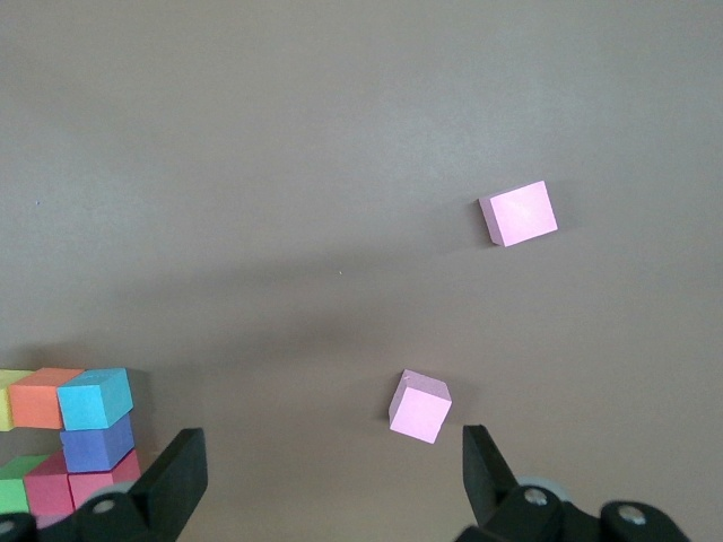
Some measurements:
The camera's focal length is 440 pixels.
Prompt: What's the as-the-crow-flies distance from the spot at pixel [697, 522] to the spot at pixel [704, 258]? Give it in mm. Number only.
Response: 376

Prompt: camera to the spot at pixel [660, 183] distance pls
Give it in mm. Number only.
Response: 535

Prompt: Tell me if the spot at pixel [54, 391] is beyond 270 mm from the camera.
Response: yes

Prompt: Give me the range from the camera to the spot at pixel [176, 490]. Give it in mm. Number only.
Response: 126

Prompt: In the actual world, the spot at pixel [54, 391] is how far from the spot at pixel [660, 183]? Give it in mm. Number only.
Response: 810

